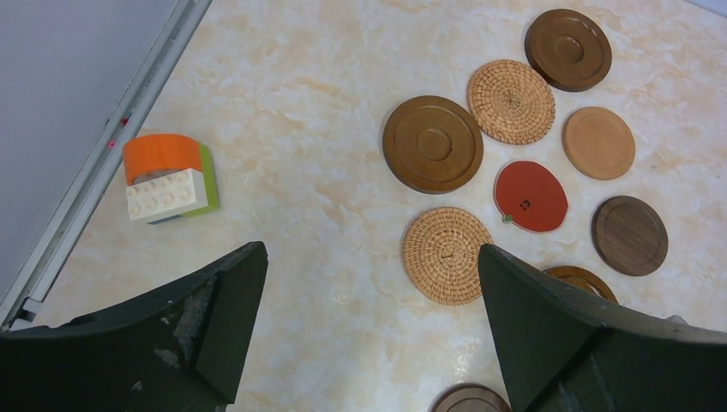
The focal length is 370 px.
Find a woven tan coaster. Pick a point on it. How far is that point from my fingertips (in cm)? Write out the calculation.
Where the fingertips would meet: at (369, 254), depth ≈ 14.9 cm
Woven tan coaster: at (445, 238), depth ≈ 37.7 cm
Ahead = object depth - fingertip depth = 37.7 - 14.9 = 22.8 cm
Right of the fingertips ≈ 7.7 cm
Down from the fingertips ≈ 1.3 cm
Straight-line distance = √(ahead² + right² + down²) = √(22.8² + 7.7² + 1.3²) = 24.1 cm
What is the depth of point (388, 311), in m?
0.359
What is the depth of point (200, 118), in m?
0.378
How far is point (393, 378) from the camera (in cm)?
34.6
